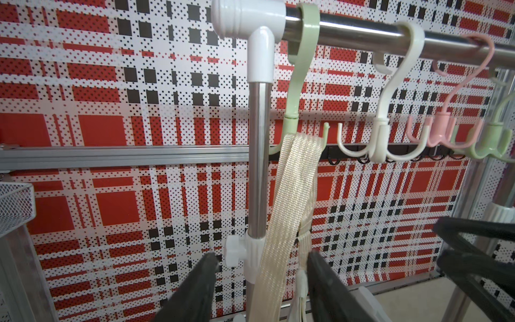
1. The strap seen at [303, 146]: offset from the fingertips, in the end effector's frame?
Right 1.4 inches, up 1.2 inches, forward 2.9 inches
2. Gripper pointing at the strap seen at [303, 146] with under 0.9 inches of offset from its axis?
No
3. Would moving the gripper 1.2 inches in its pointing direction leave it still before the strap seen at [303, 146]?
Yes
